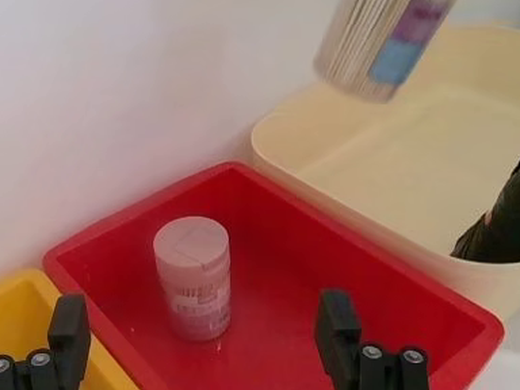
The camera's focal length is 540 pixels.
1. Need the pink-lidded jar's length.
3.4 in
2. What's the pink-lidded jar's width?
1.8 in
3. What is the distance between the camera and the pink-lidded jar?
13.5 in
